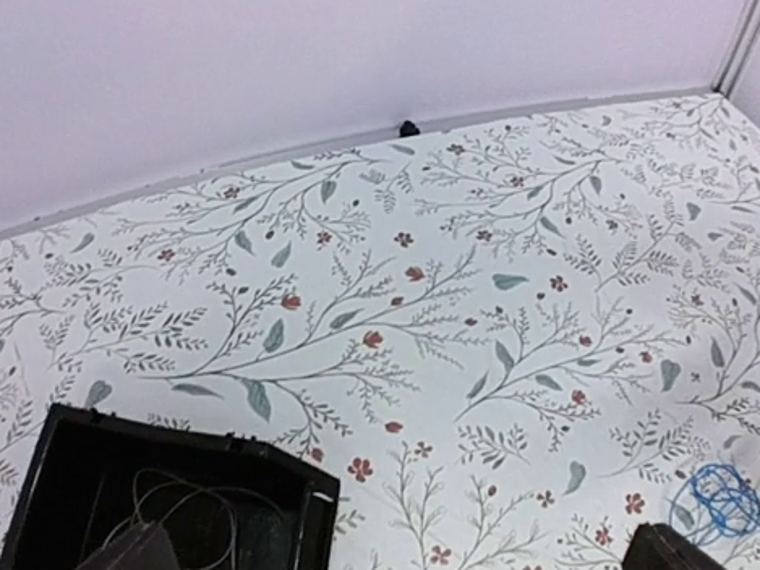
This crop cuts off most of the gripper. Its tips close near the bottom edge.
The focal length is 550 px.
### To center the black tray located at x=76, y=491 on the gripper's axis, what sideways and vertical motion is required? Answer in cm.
Left by 19.9 cm and down by 15.2 cm

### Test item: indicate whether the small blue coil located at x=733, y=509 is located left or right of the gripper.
Right

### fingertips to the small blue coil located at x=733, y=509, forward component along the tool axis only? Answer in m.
0.176 m

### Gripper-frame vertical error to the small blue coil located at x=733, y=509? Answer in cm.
Down by 21.9 cm

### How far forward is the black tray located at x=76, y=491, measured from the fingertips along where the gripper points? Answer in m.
0.139 m

